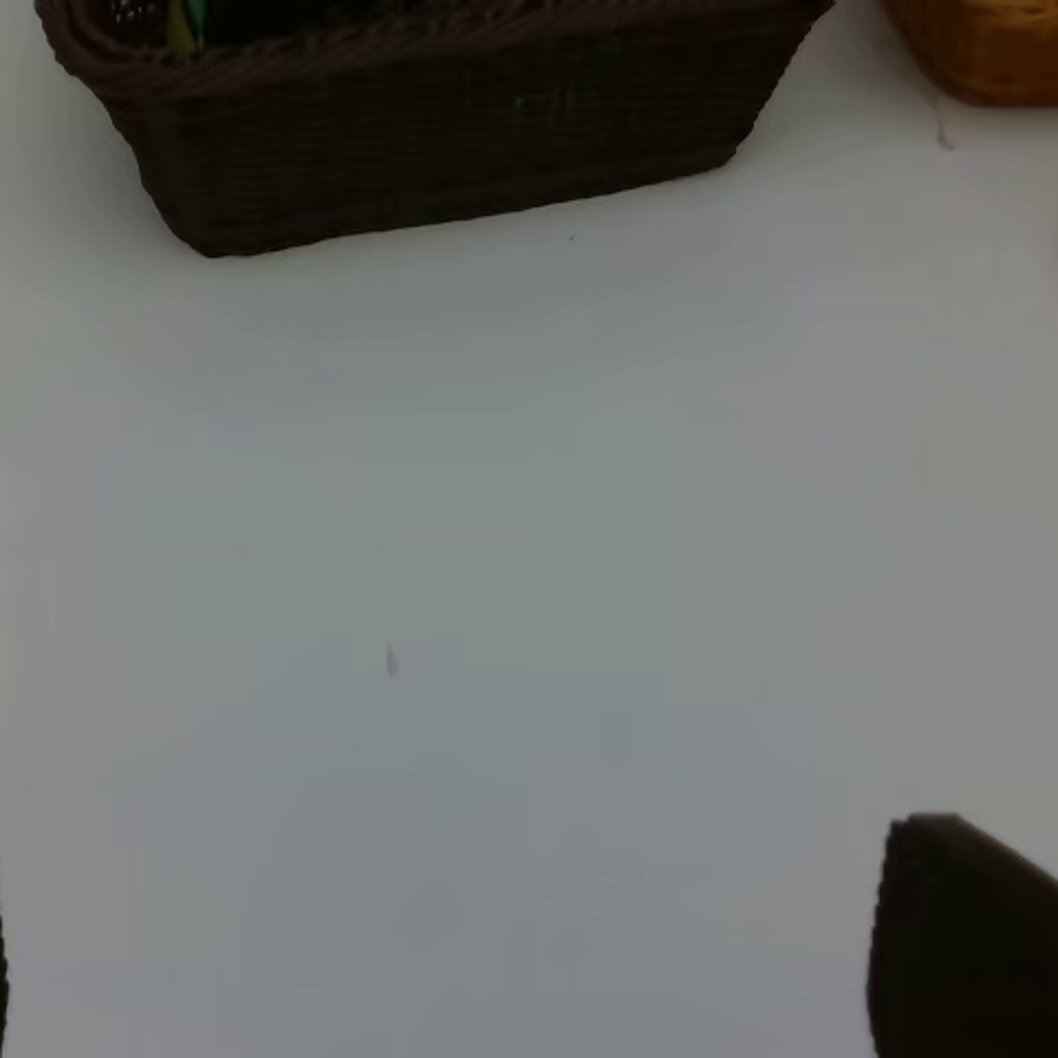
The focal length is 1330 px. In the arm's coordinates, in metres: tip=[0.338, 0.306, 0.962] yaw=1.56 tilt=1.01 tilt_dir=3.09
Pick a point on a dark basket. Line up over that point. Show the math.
Dark basket: pixel (435, 113)
Going straight down, the gripper lands: below the picture
Error right in the picture ≈ 0.023 m
Error up in the picture ≈ 0.353 m
Picture right, in the arm's axes = (cos(yaw), sin(yaw)) = (cos(1.56), sin(1.56)) = (0.011, 1.000)
Picture up, in the arm's axes = (-sin(yaw), cos(yaw)) = (-1.000, 0.011)
Move = error right · picture right + error up · picture up = 0.023 · (0.011, 1.000) + 0.353 · (-1.000, 0.011) = (-0.353, 0.027) m
Goal = tip + move = (0.338, 0.306) + (-0.353, 0.027) = (-0.015, 0.333) m
Length of the move = √((-0.353)² + 0.027²) = 0.354 m
Lined up already (within 0.02 m)? 0.354 ≥ 0.02, so no
